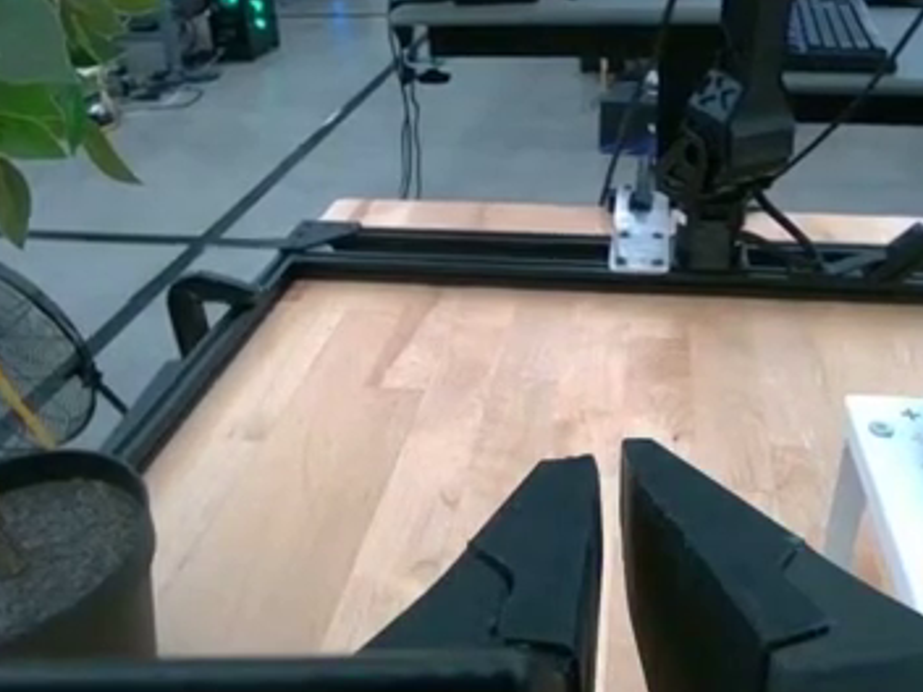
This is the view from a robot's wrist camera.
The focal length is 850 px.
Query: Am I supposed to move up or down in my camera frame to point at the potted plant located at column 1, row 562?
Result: down
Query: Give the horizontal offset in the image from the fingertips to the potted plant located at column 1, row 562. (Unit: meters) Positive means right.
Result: -0.231
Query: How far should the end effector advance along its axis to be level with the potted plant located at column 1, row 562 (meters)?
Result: 0.205
